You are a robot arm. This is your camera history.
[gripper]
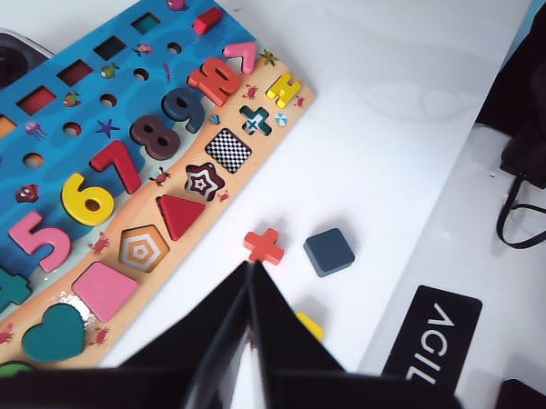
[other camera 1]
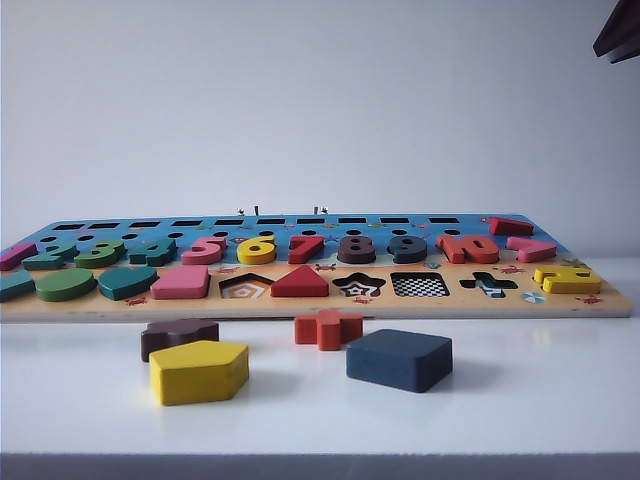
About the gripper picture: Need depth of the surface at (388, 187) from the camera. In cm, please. 45.8 cm.
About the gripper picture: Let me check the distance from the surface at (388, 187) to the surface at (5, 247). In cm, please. 36.5 cm.
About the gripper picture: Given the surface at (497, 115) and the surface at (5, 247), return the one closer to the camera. The surface at (5, 247).
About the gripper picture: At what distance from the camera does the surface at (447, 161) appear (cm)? 49.2 cm.
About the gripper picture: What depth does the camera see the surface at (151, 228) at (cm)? 36.9 cm.
